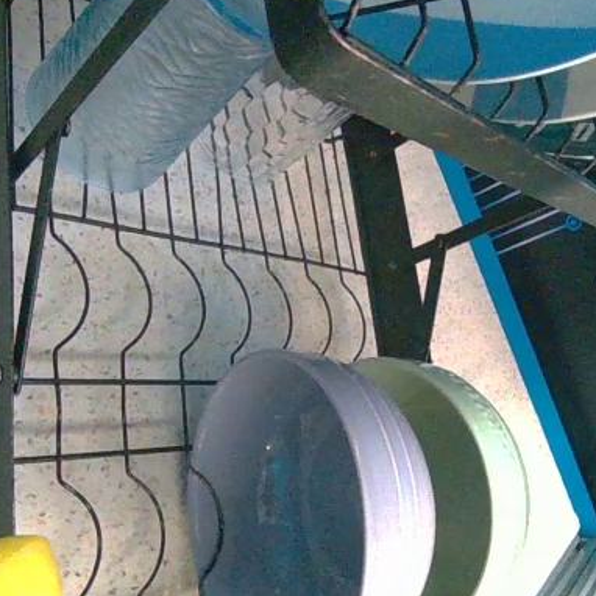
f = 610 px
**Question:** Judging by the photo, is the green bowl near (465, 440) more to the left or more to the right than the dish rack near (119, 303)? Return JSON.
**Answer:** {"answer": "right"}

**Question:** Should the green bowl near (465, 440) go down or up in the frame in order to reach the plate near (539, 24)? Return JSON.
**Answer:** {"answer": "up"}

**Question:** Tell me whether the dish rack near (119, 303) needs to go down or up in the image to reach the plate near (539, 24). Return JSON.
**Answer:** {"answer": "up"}

